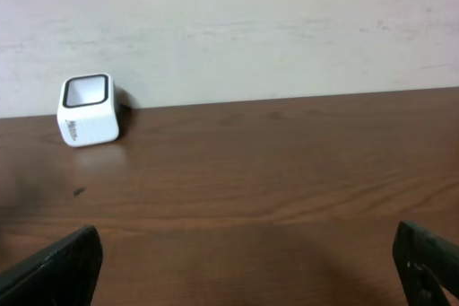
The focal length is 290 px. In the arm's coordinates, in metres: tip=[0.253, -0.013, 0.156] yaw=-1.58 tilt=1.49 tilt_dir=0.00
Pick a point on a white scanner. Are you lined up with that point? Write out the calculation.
White scanner: at (89, 109)
Where the gripper would land if lowered vertically: below the image
Error right in the image ~ -0.254 m
Error up in the image ~ 0.361 m
Image right, in the arm's axes = (cos(yaw), sin(yaw)) = (cos(-1.58), sin(-1.58)) = (-0.009, -1.000)
Image up, in the arm's axes = (-sin(yaw), cos(yaw)) = (1.000, -0.009)
Move = error right * image right + error up * image up = -0.254 * (-0.009, -1.000) + 0.361 * (1.000, -0.009) = (0.363, 0.251) m
Target = tip + move = (0.253, -0.013) + (0.363, 0.251) = (0.616, 0.238) m
Distance to move = sqrt(0.363**2 + 0.251**2) = 0.441 m
Lined up (within 0.02 m)? 0.441 >= 0.02, so no
